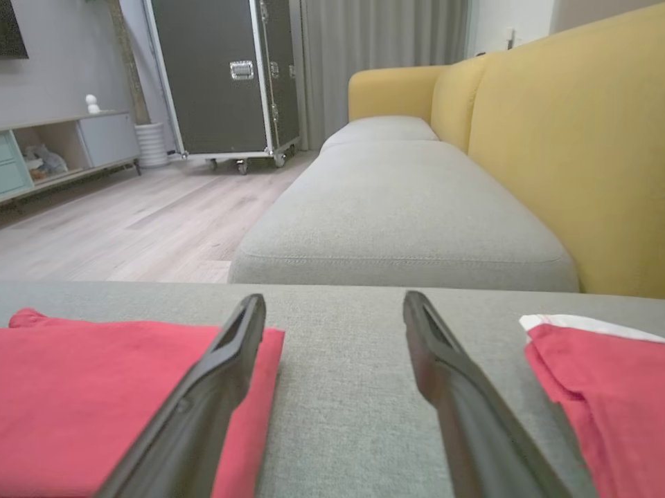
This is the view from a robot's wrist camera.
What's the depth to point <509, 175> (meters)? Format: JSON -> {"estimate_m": 0.895}
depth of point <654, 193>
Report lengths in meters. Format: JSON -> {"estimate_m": 0.424}
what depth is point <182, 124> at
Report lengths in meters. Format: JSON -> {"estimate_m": 2.540}
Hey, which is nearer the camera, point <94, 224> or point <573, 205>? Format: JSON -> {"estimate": "point <573, 205>"}
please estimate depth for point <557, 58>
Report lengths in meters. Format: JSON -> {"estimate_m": 0.714}
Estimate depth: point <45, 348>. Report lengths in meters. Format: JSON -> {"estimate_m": 0.209}
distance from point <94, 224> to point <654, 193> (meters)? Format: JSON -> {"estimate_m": 2.127}
